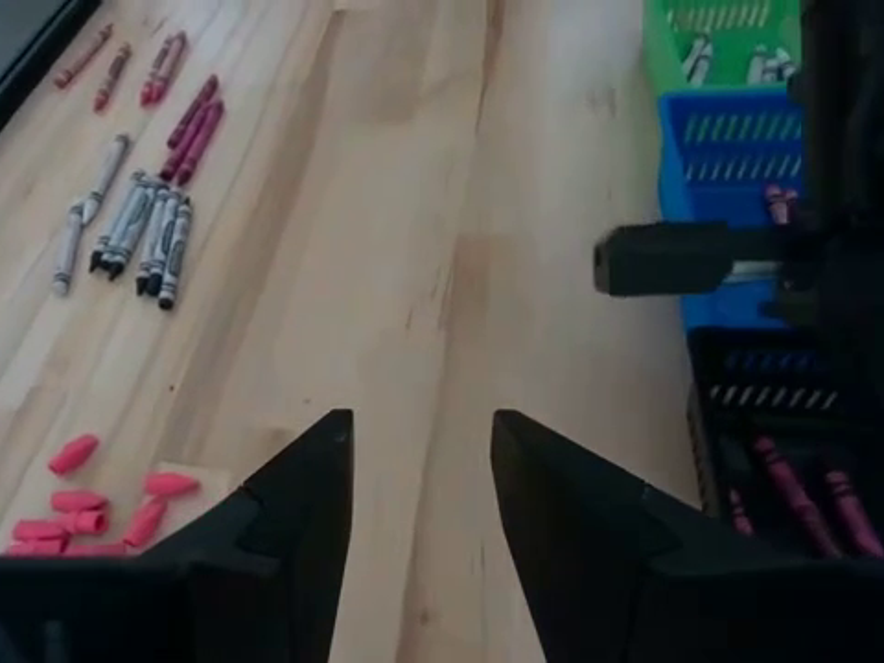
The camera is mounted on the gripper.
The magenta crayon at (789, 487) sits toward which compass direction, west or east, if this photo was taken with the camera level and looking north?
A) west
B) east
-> B
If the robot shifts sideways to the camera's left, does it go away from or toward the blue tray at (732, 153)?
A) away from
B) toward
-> A
